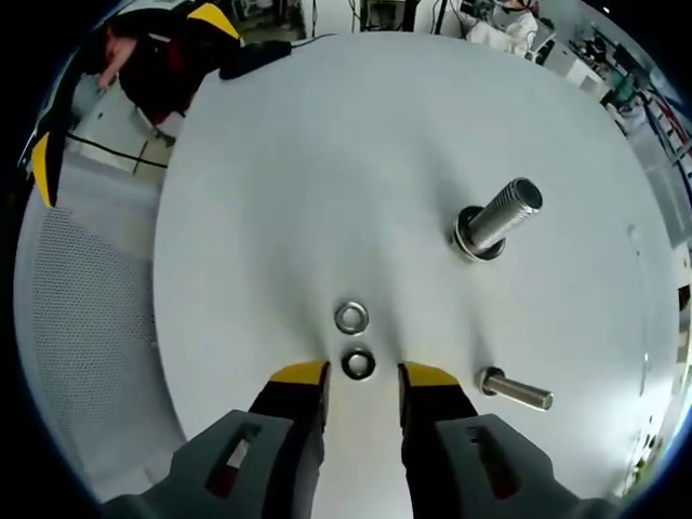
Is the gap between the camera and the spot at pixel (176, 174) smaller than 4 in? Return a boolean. false
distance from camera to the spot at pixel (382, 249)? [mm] 139 mm from the camera.
